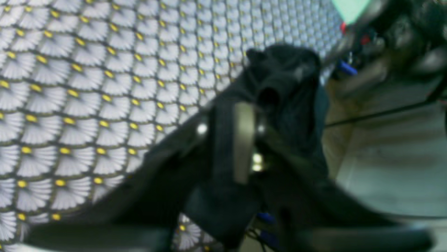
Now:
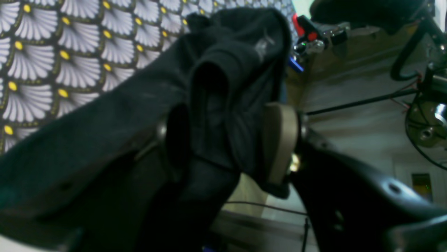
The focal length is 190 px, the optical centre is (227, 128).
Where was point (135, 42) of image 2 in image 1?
[215, 73]
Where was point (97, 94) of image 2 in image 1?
[197, 107]
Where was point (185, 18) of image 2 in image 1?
[244, 51]
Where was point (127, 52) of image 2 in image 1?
[211, 80]
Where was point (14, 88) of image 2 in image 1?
[161, 106]
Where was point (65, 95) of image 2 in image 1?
[182, 108]
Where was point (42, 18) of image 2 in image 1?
[170, 67]
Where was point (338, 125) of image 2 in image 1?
[412, 129]
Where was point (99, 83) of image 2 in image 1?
[197, 101]
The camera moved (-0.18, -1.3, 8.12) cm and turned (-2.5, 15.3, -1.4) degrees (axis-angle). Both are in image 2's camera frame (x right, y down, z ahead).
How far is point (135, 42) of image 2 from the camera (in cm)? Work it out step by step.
In image 1: (215, 73)
Lens distortion: small
Without the rotation = (215, 73) rotated by (2.5, -15.3, 1.4) degrees = (163, 60)
Shift in x = 163 − 135 = 28 px
Pixels from centre = 163 − 227 = -64 px
Depth = (focal length × move right − pixels from centre × move ahead) ÷ shift = (190 × (-0.18) − (-64) × 8.12) ÷ 28 = (-34.2 − (-519.68)) ÷ 28 = 485.48 ÷ 28 = 17.3 cm
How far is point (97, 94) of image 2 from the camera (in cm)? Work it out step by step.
In image 1: (197, 107)
Lens distortion: small
Without the rotation = (197, 107) rotated by (2.5, -15.3, 1.4) degrees = (142, 95)
Shift in x = 142 − 97 = 45 px
Pixels from centre = 142 − 227 = -85 px
Depth = (focal length × move right − pixels from centre × move ahead) ÷ shift = (190 × (-0.18) − (-85) × 8.12) ÷ 45 = (-34.2 − (-690.2)) ÷ 45 = 656 ÷ 45 = 14.6 cm
